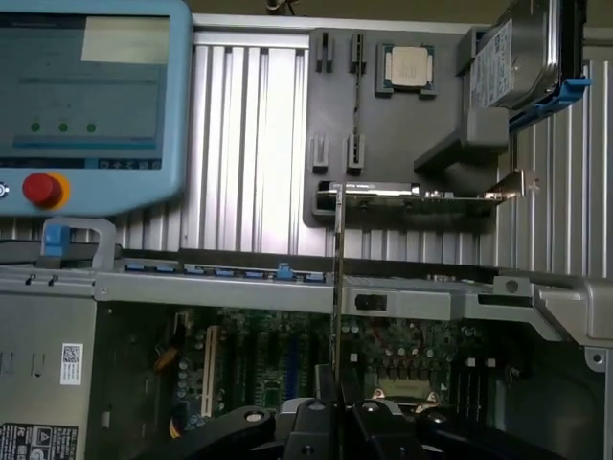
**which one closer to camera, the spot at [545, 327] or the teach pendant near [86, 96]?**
the spot at [545, 327]

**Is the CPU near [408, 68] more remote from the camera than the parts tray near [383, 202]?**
yes

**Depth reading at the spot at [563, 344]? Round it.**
28 cm

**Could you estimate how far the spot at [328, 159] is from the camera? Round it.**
40 cm

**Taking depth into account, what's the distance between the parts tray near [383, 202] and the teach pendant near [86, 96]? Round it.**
32 cm

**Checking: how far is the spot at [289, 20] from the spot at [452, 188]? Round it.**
26 cm

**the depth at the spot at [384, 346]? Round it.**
38 cm

